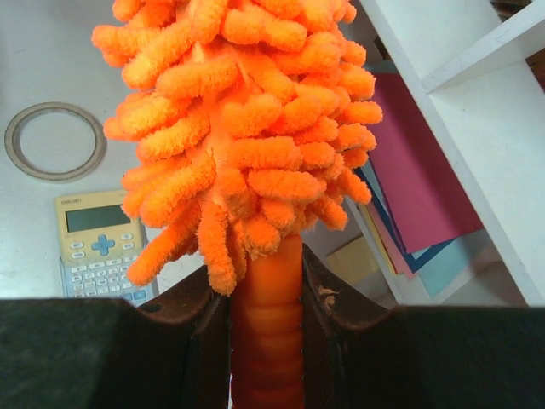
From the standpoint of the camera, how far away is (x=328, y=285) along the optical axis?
9.4 cm

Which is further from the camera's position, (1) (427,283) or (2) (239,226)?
(1) (427,283)

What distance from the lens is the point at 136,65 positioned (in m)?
0.090

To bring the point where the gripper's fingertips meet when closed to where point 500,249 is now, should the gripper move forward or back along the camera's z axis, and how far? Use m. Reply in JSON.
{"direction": "forward", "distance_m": 0.084}

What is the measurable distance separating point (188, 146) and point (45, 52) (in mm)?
424

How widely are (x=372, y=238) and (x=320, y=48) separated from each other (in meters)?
0.277

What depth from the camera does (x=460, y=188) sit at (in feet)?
1.302

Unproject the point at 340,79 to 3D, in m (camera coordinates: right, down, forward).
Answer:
(0.021, -0.039, 0.102)

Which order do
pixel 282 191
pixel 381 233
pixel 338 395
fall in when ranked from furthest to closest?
pixel 381 233, pixel 282 191, pixel 338 395

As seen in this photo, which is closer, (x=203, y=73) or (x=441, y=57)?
(x=203, y=73)

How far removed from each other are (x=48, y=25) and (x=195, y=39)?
44.2 centimetres

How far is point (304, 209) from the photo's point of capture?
0.103 metres

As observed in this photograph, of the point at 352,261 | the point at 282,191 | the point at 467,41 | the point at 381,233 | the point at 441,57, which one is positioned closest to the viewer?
the point at 282,191

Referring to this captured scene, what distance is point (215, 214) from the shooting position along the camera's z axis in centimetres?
9.0

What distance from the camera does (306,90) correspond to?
0.291ft

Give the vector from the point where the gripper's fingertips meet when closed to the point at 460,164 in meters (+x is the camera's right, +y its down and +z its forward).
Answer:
(0.135, -0.048, 0.087)

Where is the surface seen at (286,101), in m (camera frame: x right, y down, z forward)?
(0.004, -0.027, 0.087)

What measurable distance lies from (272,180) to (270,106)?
18 mm

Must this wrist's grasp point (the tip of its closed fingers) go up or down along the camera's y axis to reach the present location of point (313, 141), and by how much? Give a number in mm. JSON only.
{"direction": "up", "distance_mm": 35}

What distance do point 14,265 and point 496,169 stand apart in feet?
1.414

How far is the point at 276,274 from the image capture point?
0.324 feet

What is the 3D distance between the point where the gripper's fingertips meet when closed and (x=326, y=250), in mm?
320

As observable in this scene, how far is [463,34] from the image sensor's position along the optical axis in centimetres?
28.0

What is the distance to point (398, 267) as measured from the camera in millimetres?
336

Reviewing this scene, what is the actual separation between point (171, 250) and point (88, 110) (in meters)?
0.376

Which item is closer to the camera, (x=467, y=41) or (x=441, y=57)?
(x=441, y=57)

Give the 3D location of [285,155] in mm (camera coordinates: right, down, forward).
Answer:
(3, -13, 82)
